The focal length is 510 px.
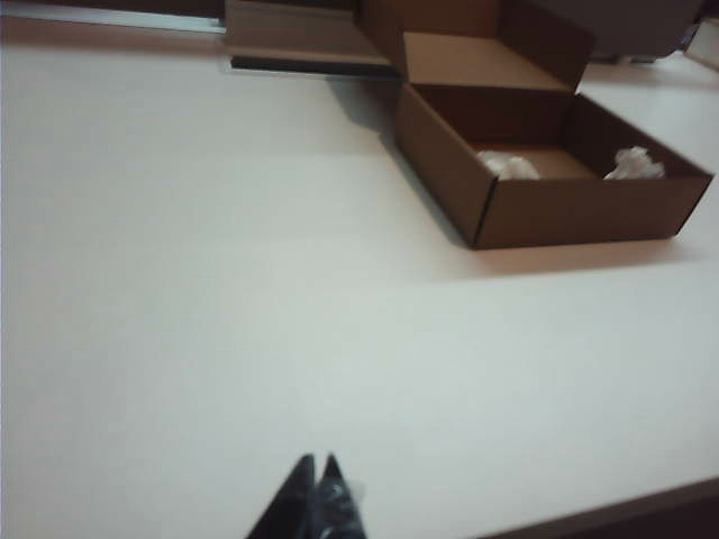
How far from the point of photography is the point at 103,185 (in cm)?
37.9

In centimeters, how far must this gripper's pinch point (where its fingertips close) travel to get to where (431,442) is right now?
16.4

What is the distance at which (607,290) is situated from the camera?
1.217ft

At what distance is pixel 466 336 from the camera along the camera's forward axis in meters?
0.310

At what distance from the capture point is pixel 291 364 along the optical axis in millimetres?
273

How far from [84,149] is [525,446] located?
0.392m

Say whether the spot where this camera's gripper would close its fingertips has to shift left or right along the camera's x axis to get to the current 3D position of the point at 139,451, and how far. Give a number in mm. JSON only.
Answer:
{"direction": "left", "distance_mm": 91}

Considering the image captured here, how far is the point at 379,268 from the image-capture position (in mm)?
350

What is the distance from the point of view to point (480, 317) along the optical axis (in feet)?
1.071

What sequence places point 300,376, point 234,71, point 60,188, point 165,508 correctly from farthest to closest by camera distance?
point 234,71 > point 60,188 > point 300,376 > point 165,508

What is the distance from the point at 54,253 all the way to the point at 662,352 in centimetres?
38.5

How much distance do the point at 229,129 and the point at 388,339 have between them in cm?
29.0

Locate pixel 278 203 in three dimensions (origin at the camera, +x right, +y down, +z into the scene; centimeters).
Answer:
(-7.1, -5.2, 39.6)

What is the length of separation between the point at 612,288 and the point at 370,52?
50.6 cm

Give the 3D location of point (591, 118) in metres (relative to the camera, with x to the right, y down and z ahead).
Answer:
(0.229, -0.157, 0.527)

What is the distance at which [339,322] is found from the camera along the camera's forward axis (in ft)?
0.996

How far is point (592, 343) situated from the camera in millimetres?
323

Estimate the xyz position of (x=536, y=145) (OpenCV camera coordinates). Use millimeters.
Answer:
(184, -138, 563)

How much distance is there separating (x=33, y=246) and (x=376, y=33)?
39.6cm

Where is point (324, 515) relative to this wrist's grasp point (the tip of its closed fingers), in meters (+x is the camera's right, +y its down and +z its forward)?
(0.002, 0.000, -0.016)

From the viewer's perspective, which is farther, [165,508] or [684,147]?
[684,147]

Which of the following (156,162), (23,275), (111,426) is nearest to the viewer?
(111,426)

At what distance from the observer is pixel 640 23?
860 millimetres

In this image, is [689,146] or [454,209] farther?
[689,146]

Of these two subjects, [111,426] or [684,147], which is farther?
[684,147]

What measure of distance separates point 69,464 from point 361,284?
0.605 feet

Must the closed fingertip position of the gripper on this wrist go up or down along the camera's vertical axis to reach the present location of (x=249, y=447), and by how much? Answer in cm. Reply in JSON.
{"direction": "down", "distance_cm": 4.2}
